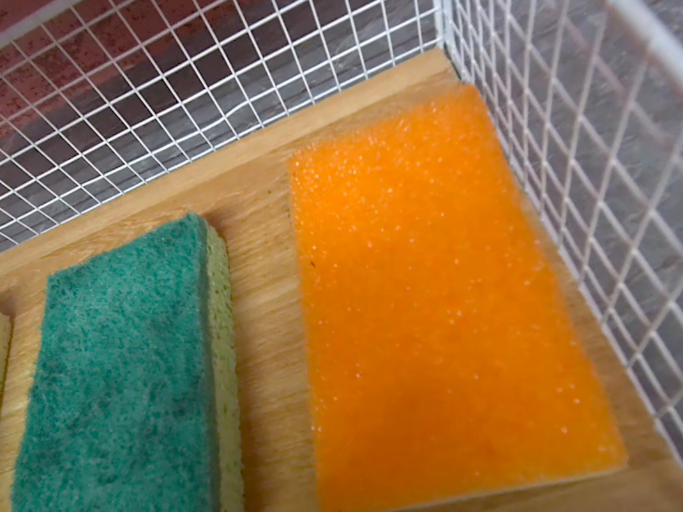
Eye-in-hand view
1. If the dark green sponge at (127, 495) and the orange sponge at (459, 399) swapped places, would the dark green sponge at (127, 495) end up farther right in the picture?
yes
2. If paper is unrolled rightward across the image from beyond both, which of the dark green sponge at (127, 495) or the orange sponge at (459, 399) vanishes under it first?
the dark green sponge
